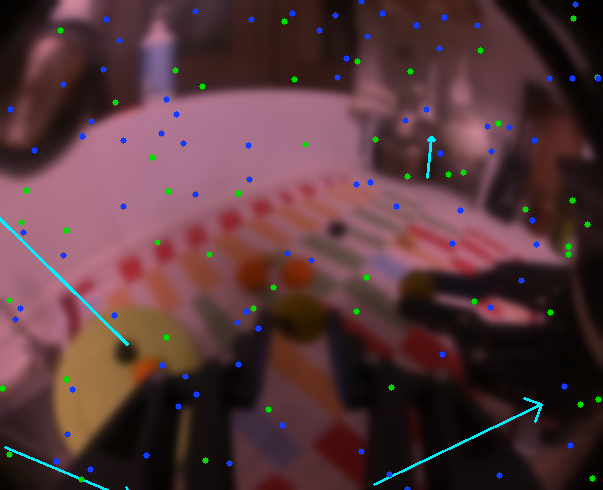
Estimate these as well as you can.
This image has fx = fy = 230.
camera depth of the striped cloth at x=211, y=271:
12.7in
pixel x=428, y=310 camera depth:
4.9in
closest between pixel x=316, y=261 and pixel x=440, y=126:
pixel x=316, y=261
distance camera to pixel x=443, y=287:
5.7in
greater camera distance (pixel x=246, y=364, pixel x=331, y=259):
pixel x=331, y=259
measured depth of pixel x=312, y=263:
13.3in
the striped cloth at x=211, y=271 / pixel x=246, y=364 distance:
10.7in
